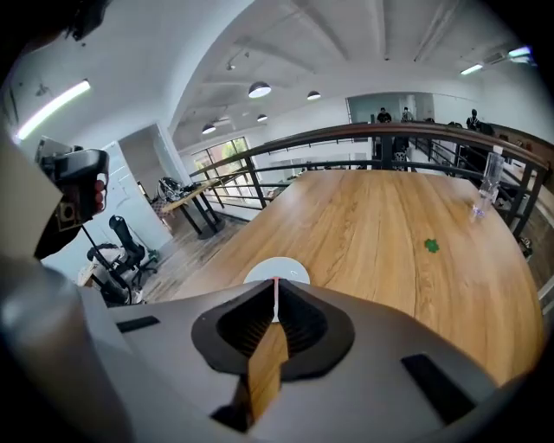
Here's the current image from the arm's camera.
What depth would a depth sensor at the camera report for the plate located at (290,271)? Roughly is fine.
About 29 cm.
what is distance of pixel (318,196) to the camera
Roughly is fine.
Somewhere near 54 cm.
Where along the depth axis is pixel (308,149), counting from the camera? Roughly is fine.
Depth: 601 cm.
